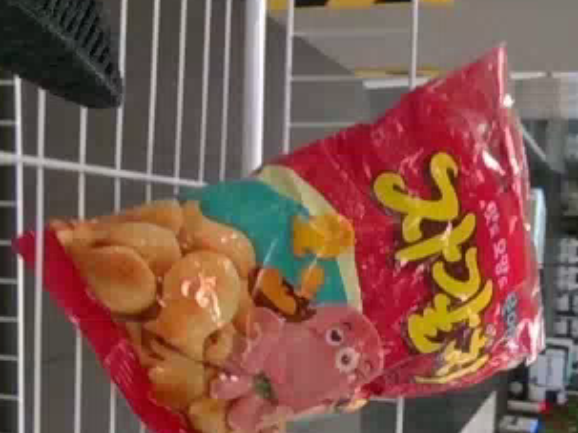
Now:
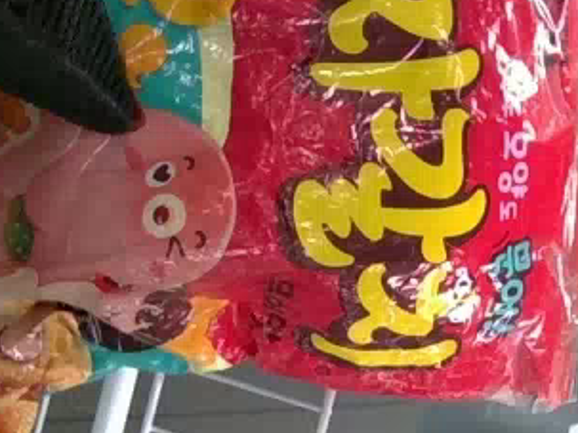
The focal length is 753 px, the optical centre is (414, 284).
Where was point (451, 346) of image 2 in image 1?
[485, 357]
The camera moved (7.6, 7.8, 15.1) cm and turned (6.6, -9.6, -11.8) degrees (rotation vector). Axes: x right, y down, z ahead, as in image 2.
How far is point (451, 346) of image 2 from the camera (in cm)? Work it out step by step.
In image 1: (485, 357)
Lens distortion: small
Corrected for the turn = (485, 357) rotated by (-6.6, 9.6, 11.8) degrees = (591, 476)
Shift in x = 591 - 451 = 140 px
Pixels from centre = 591 - 414 = 177 px
Depth = (focal length * move right - pixels from centre * move ahead) / shift = (753 * 7.6 - 177 * 15.1) / 140 = (5722.8 - 2672.7) / 140 = 3050.1 / 140 = 21.8 cm
